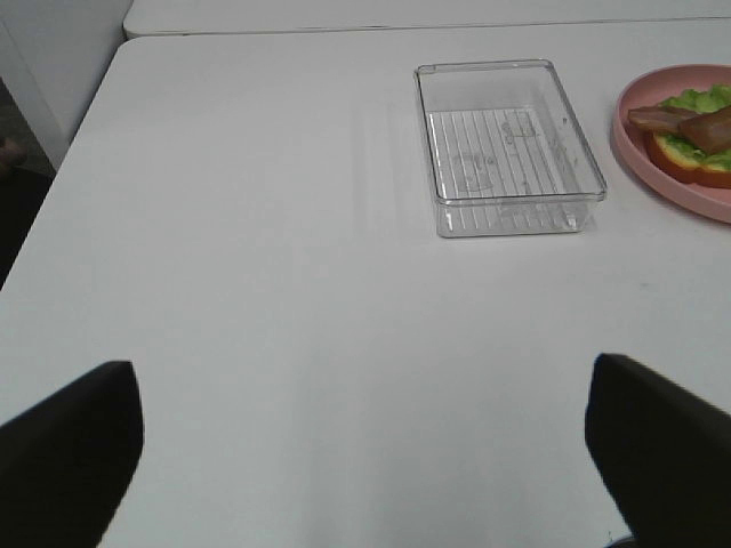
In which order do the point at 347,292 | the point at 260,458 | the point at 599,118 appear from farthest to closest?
the point at 599,118 → the point at 347,292 → the point at 260,458

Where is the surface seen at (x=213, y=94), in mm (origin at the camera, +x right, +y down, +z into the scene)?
(-161, -166, 606)

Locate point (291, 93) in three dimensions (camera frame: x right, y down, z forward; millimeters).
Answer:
(-77, -168, 607)

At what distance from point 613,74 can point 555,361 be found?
374 millimetres

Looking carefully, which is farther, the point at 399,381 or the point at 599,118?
the point at 599,118

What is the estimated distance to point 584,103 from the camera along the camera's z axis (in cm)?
58.6

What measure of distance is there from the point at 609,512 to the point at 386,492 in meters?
0.130

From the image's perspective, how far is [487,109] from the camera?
0.584m

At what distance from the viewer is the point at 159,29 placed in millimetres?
693

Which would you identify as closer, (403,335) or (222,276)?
(403,335)

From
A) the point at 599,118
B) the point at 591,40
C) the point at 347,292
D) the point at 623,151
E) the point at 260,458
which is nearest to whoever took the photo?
the point at 260,458

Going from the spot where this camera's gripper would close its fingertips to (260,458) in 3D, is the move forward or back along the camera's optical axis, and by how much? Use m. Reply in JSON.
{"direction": "forward", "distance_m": 0.234}

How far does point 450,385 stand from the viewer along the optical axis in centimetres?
38.5

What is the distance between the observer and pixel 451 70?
55.4 cm

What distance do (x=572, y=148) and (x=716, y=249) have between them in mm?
139

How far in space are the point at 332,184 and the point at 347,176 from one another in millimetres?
17

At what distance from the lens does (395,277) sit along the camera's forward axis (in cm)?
44.5

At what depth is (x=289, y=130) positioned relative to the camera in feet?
1.856

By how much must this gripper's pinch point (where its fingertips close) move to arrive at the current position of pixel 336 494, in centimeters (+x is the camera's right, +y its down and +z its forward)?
(-1.6, 11.5, 21.9)

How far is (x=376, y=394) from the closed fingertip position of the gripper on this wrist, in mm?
269

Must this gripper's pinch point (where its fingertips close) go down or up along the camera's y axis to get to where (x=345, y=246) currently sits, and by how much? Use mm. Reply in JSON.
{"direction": "up", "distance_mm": 34}

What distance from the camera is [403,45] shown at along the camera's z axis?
2.176 feet

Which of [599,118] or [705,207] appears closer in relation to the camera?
[705,207]

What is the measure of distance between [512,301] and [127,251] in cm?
31.1

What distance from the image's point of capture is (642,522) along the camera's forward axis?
4.02 inches

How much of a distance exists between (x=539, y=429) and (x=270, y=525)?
17.6 cm

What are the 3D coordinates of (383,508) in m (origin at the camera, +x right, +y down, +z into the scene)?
(0.012, 0.153, 0.334)
